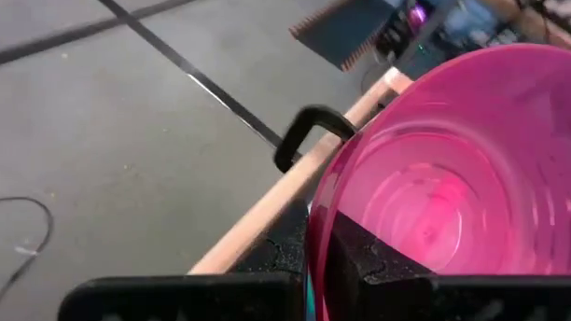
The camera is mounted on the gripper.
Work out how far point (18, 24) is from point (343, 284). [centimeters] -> 202.4 centimeters
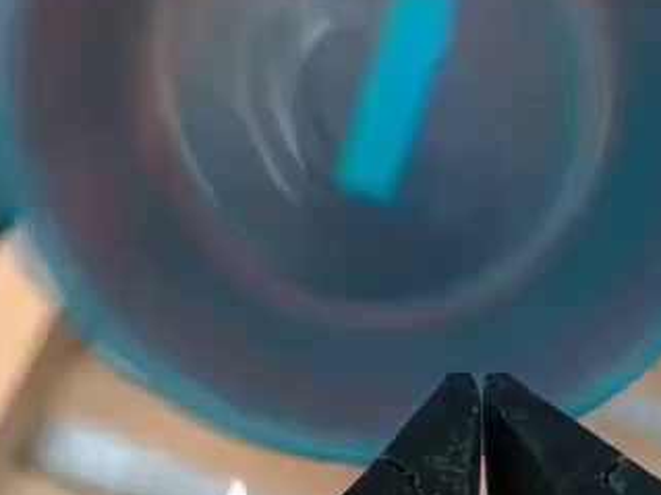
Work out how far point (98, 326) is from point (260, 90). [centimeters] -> 6.2 centimeters
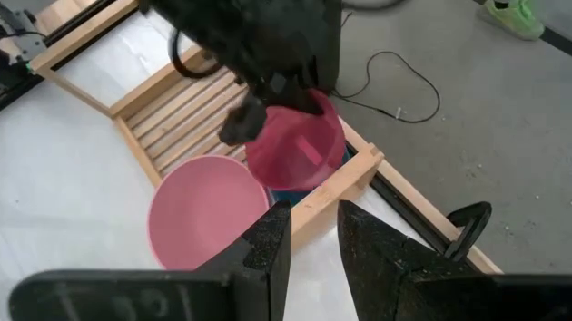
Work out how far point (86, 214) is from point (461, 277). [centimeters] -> 60.7 centimeters
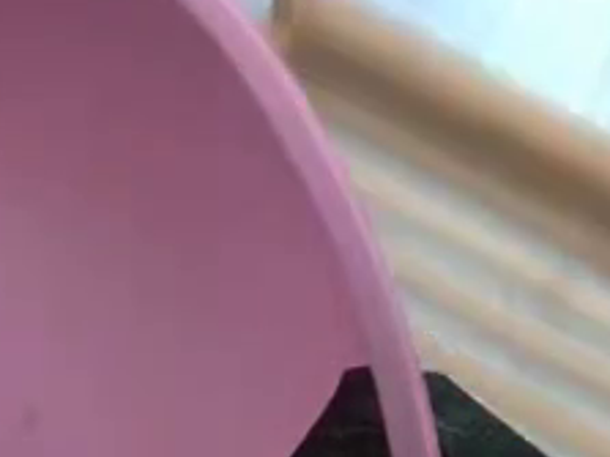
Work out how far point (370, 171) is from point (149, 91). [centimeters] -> 28.5 centimeters
